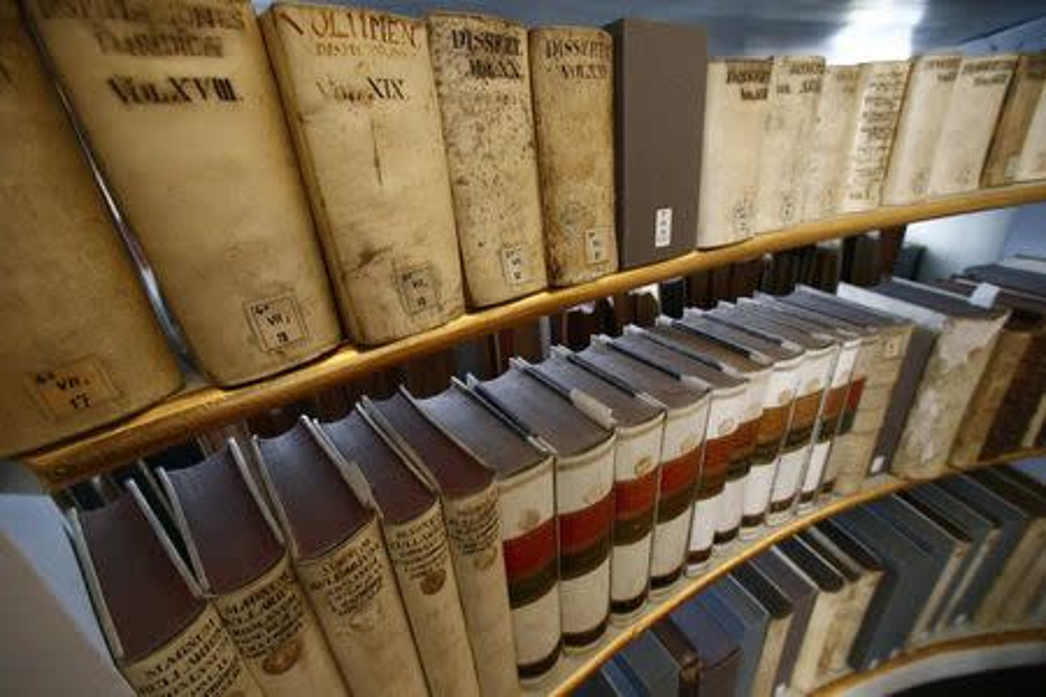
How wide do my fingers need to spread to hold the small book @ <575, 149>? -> 62 mm
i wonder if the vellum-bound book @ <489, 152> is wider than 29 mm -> Yep
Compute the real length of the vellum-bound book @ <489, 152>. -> 218 mm
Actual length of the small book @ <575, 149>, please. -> 212 mm
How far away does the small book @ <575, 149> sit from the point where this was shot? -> 440 mm
